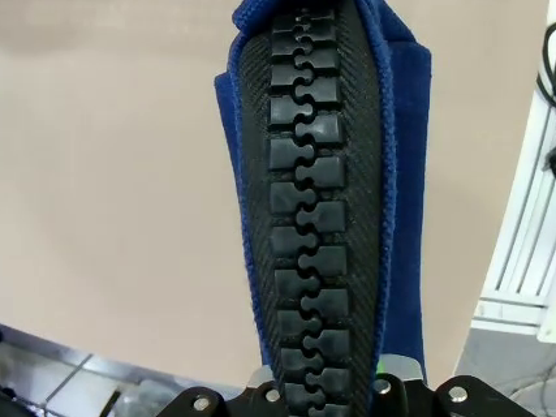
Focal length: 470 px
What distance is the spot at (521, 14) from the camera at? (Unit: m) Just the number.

0.330

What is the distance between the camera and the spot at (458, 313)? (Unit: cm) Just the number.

41.8

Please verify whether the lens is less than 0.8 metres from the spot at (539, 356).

no

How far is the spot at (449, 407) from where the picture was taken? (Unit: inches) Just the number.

3.6

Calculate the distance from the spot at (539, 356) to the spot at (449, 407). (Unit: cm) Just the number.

164.1

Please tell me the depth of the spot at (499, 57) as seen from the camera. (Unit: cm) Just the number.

34.5

